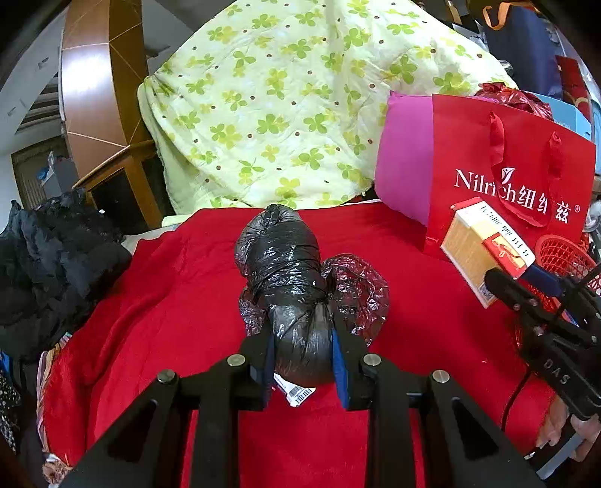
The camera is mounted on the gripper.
**camera to the spot at [445, 341] distance pls**
28.1cm

**Need the farther of the spot at [189, 85] and the spot at [368, 79] from the camera.**
the spot at [189, 85]

**So how much further back is the spot at [462, 128] than the spot at [289, 224], then?**
12.8cm

**how far is it the spot at [445, 341] to the spot at [114, 253]**
85.7cm

**Distance of the spot at [201, 223] from the lens?**
64.8cm

**Guess how far the spot at [114, 253] is from the lens.**
55.2cm

